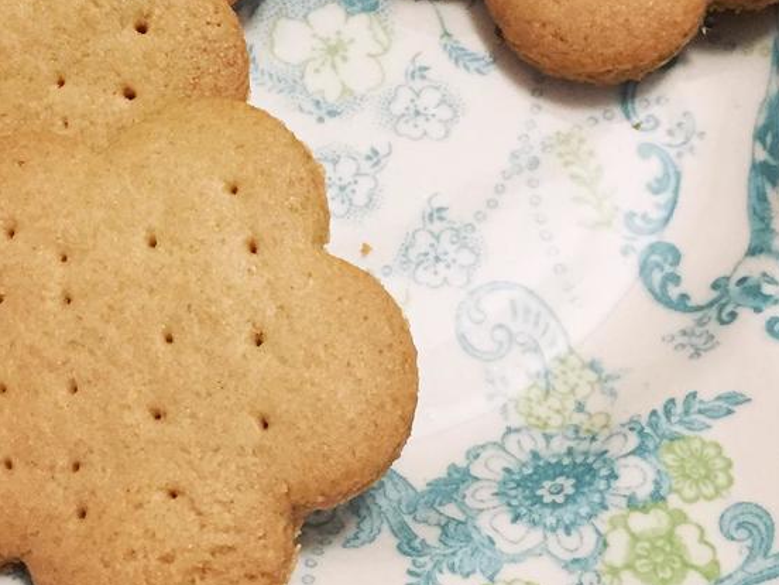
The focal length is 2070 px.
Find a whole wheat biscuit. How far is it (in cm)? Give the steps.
Pixel: (134, 379)
Opposite edges: (28, 572), (280, 123)
Size in the image = √((280 - 28)² + (572 - 123)²) = 515 px
Real size ≈ 6.2 cm
Distance from the camera = focal length · real size / size in the image = 2070 · 6.2 / 515 = 24.9 cm
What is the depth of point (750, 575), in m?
0.250
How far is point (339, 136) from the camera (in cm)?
28.5
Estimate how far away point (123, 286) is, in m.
0.252
